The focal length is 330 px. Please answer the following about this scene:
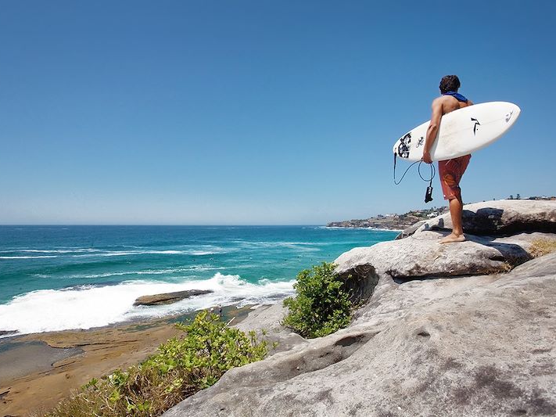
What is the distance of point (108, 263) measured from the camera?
1545 inches

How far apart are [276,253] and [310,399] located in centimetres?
5013

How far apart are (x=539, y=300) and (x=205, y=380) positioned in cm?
335

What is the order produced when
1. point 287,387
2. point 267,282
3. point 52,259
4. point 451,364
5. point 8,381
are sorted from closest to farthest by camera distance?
1. point 451,364
2. point 287,387
3. point 8,381
4. point 267,282
5. point 52,259

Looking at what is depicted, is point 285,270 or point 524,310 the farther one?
point 285,270

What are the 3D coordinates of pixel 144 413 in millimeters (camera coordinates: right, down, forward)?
(-1341, 2057, 3255)

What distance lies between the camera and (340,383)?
2633 mm

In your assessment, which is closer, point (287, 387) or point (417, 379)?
point (417, 379)

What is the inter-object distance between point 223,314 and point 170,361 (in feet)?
50.7

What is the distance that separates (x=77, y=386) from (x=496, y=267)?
1161cm

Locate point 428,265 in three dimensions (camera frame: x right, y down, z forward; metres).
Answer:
(2.68, 1.03, 5.84)

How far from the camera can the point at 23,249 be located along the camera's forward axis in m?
59.9

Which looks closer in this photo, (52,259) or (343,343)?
(343,343)

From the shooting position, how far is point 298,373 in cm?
338

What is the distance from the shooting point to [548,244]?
622cm

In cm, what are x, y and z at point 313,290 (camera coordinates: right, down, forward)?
(72, 168, 665)

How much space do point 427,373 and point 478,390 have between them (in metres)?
0.34

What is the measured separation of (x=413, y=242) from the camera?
22.3ft

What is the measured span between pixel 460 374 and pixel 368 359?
2.86ft

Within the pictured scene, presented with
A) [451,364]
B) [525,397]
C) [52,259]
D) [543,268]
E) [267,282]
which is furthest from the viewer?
[52,259]

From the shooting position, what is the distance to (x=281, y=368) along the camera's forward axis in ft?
11.2

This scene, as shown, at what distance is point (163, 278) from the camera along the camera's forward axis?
29.1 meters

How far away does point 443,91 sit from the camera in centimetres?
619
